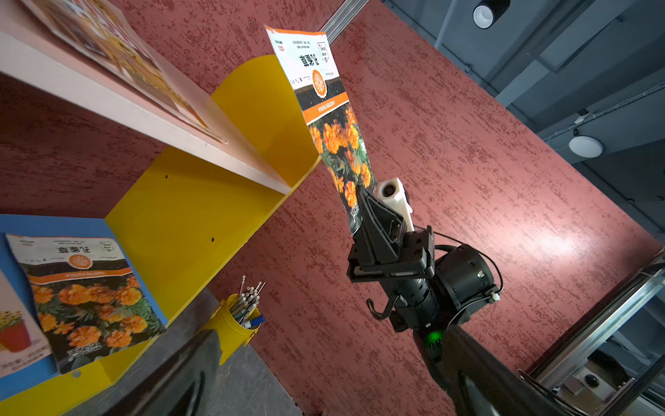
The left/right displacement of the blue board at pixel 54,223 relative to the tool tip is 37.6 cm left.
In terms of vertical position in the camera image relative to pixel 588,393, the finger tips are further up.
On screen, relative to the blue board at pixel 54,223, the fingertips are lower.
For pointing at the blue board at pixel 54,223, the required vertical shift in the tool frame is down.
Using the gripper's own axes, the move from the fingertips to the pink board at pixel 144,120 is 9.7 cm left, 7.0 cm up and 6.6 cm forward.
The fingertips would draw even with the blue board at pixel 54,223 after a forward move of 21.2 cm.
